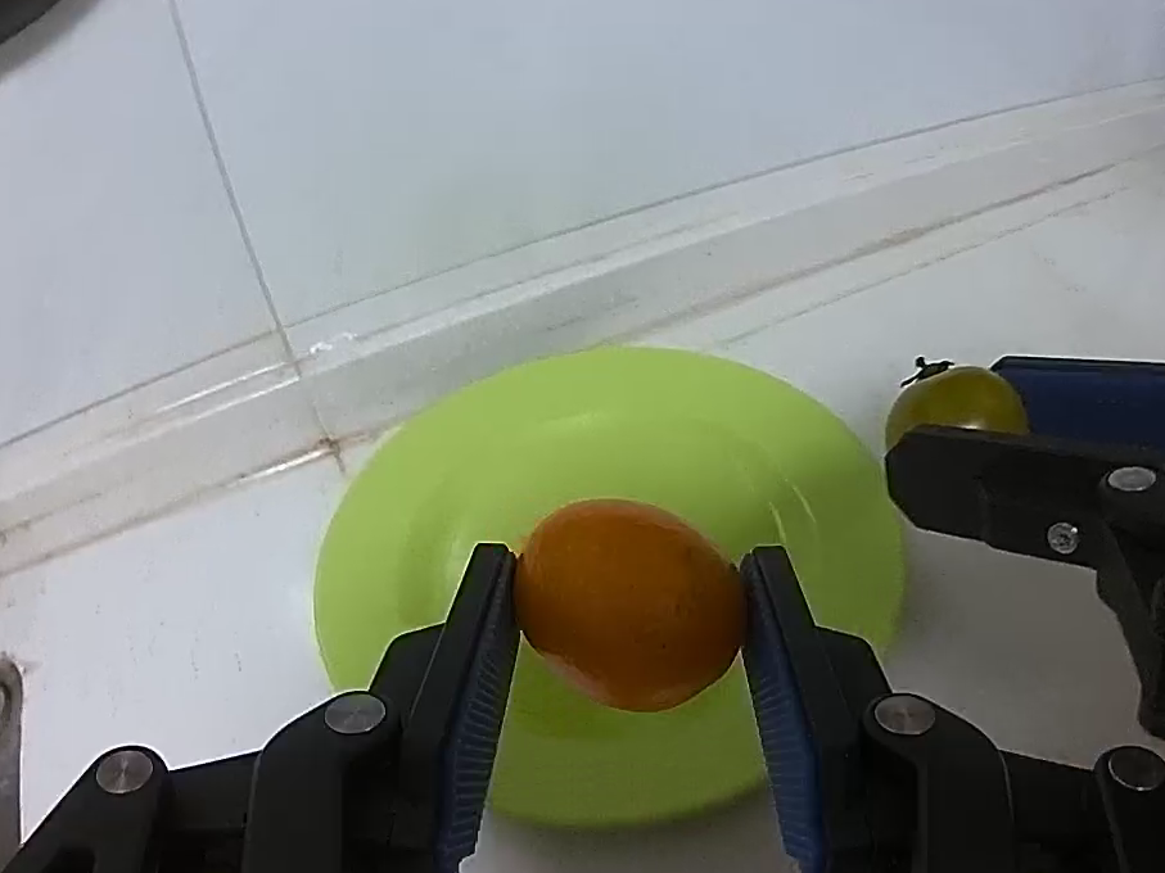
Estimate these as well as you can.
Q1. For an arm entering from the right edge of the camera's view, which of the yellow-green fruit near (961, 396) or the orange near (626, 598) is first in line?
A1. the yellow-green fruit

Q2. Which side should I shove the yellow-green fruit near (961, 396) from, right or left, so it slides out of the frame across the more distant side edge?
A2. right

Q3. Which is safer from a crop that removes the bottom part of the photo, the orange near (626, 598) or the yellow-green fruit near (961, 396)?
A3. the yellow-green fruit

